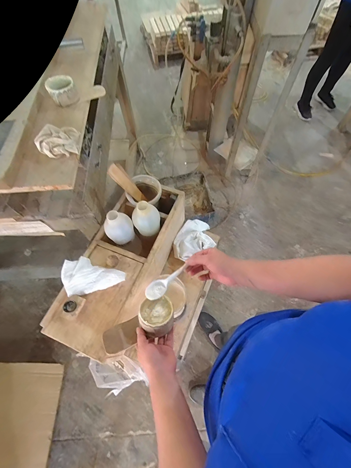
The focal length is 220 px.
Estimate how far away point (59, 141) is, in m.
0.556
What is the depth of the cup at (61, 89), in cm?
65.2
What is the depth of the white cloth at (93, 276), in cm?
58.4
